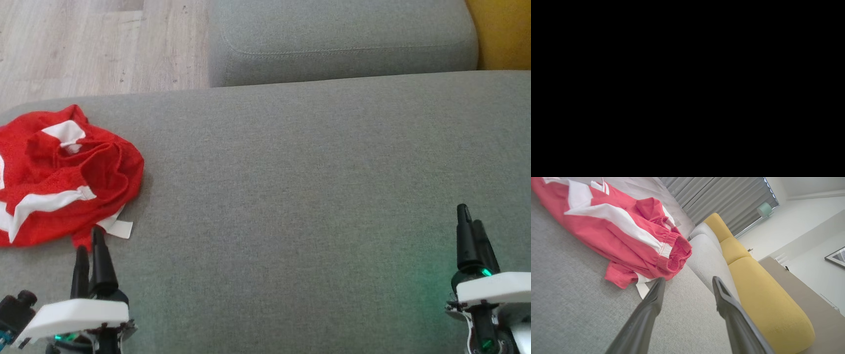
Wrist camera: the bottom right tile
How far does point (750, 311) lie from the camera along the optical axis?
0.88 metres

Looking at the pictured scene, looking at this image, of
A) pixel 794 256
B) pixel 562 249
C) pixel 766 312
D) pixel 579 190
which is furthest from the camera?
pixel 794 256

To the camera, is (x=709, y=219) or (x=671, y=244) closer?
(x=671, y=244)

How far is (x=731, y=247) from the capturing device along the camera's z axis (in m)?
2.09

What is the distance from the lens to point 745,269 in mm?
1367

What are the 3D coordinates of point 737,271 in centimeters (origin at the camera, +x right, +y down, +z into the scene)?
(59.4, 0.9, 143.1)

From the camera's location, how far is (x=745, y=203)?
10.267 ft

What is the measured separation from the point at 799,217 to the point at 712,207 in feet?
6.46

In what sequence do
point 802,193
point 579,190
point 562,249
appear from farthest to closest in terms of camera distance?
point 802,193 → point 579,190 → point 562,249

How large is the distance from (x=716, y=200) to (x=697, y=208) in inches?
21.75

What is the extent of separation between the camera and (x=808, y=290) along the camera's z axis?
1.02 meters

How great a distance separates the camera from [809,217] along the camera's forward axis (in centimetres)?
177.6

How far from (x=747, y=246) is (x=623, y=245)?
267.9 centimetres

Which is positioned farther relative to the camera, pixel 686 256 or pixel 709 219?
pixel 709 219

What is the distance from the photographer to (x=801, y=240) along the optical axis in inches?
63.31

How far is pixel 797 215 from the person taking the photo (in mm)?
2076

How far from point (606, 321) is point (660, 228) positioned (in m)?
0.15

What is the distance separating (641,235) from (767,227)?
121.38 inches

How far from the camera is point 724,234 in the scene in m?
2.69

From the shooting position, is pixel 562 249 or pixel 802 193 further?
pixel 802 193

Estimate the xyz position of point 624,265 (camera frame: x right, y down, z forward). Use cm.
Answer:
(-9.6, -0.9, 18.3)

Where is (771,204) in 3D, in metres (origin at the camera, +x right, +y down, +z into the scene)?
(2.219, -1.743, 3.075)

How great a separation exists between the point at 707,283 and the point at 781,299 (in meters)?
0.59
